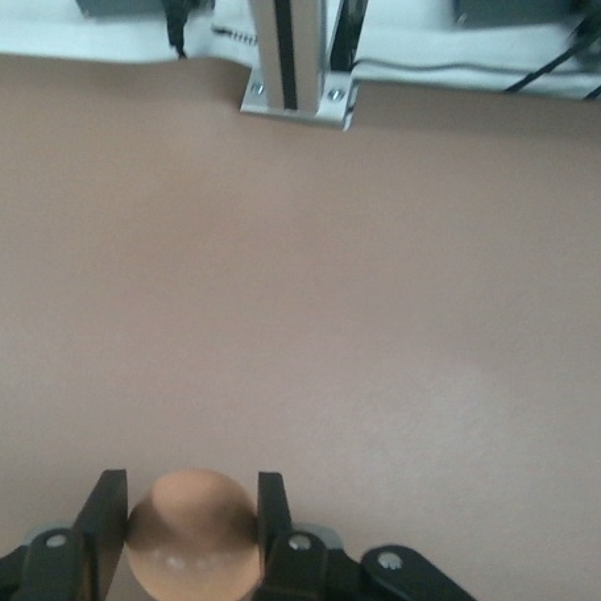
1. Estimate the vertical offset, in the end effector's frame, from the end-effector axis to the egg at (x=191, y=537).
down: 0.003 m
